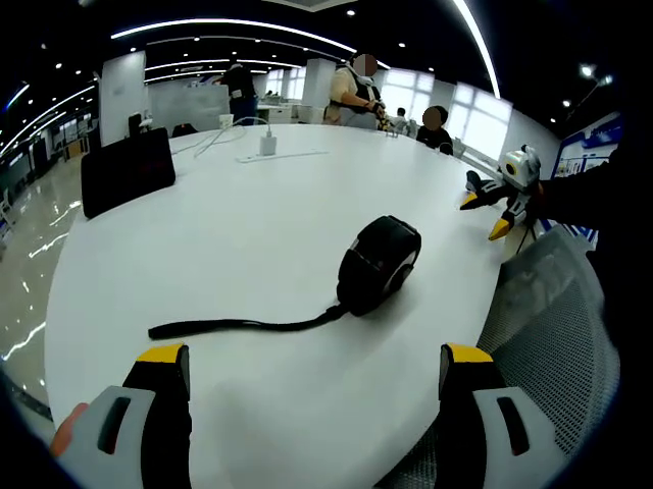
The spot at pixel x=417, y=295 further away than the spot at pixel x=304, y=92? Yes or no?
no
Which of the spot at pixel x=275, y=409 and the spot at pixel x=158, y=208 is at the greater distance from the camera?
the spot at pixel x=158, y=208
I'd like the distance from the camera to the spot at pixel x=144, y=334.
142 millimeters
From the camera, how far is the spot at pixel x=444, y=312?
221 millimeters
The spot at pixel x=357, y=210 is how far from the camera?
375 millimeters
